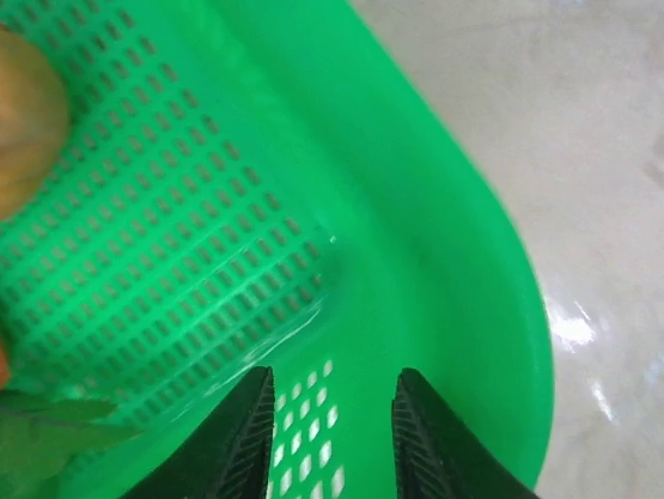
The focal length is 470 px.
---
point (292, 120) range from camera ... 0.160 meters
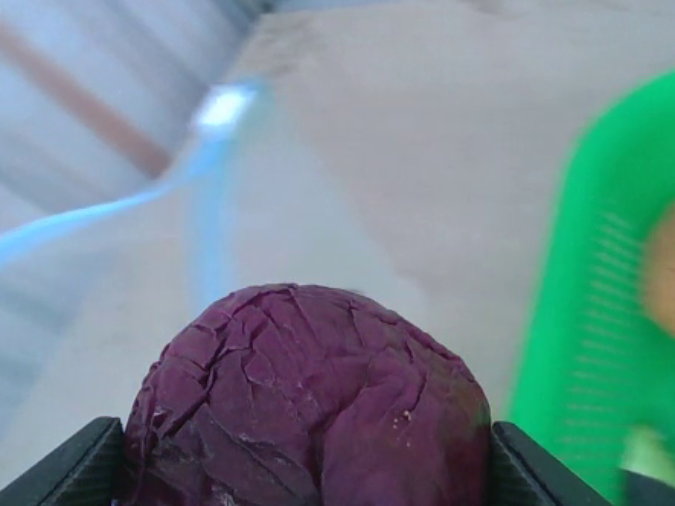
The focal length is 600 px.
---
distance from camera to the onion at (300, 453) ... 0.077 meters
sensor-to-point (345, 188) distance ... 0.515 meters
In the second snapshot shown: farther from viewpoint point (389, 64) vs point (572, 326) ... point (389, 64)
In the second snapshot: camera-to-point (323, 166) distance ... 0.544 meters
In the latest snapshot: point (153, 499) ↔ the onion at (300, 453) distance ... 0.021 meters
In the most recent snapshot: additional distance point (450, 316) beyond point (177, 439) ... 0.323 meters
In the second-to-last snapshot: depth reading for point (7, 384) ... 0.188 meters
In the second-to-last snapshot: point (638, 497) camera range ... 0.187 meters
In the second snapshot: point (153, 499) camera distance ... 0.078 meters
